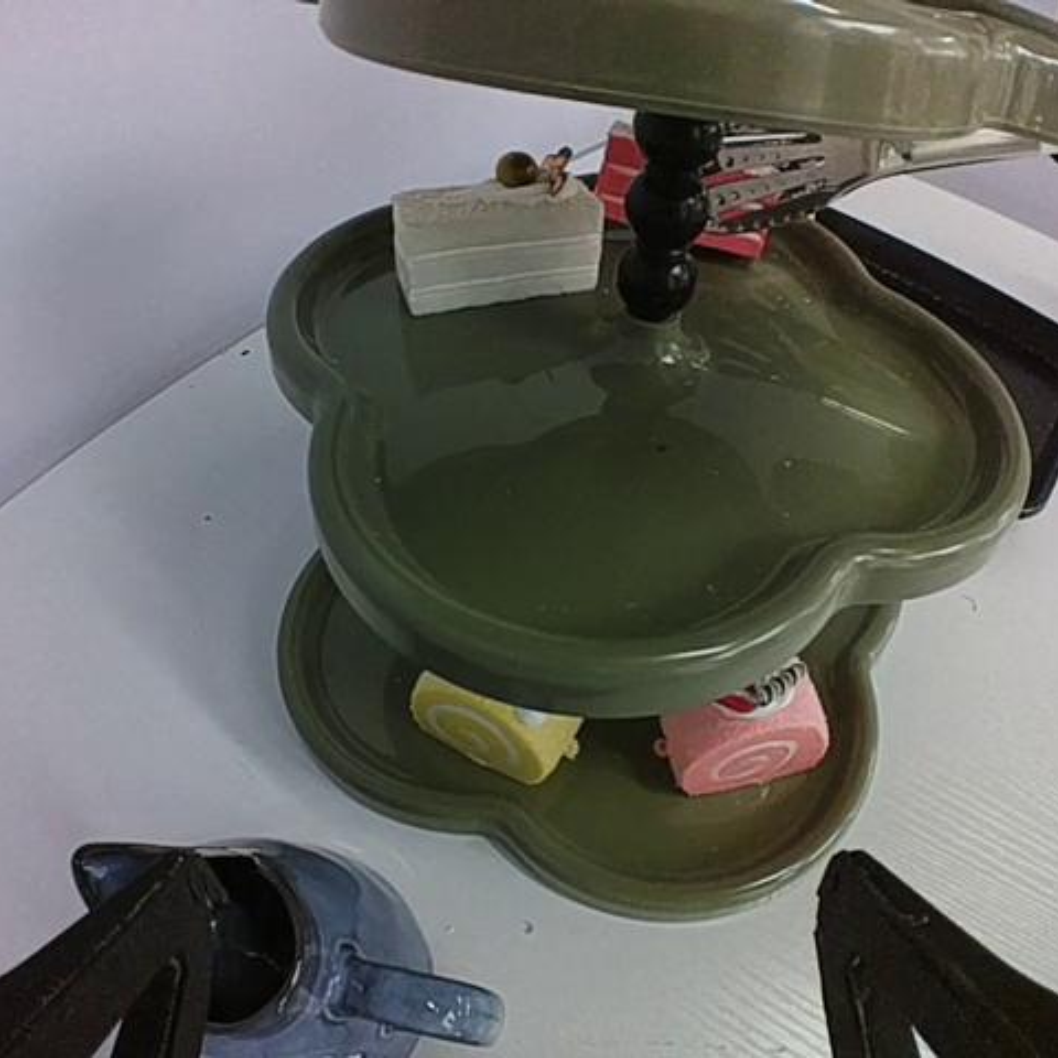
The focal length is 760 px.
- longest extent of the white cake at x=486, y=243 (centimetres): 7
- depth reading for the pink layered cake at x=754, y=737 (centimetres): 24
